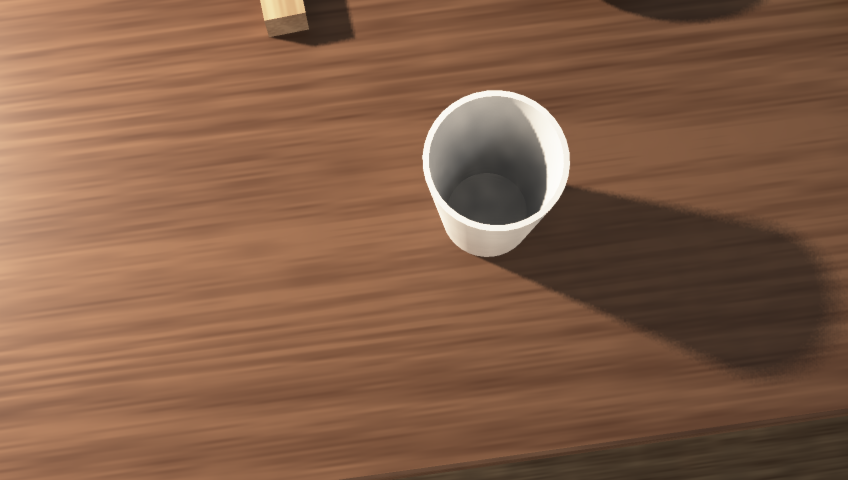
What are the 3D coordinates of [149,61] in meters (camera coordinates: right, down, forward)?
(-0.158, -0.103, 0.789)

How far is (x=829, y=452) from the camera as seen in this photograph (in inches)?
53.15

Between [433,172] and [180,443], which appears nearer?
[433,172]

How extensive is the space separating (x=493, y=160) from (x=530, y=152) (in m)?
0.037

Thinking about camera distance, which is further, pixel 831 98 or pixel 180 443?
pixel 831 98

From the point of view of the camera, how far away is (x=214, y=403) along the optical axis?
2.433 ft

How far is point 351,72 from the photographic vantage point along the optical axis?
78.7 cm

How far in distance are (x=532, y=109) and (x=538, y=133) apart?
0.065 feet

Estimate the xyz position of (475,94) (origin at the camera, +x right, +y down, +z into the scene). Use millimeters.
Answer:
(26, -72, 677)

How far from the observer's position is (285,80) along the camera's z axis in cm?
78.6

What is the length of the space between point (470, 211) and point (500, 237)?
82 millimetres

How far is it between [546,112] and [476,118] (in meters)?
0.041

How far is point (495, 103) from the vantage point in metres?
0.685

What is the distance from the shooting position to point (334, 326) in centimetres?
75.2

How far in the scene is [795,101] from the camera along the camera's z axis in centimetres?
78.3

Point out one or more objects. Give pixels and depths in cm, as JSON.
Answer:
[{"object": "cup", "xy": [494, 169], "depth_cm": 76.3}]

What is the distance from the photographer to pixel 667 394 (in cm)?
74.3

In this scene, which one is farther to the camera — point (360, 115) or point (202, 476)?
point (360, 115)
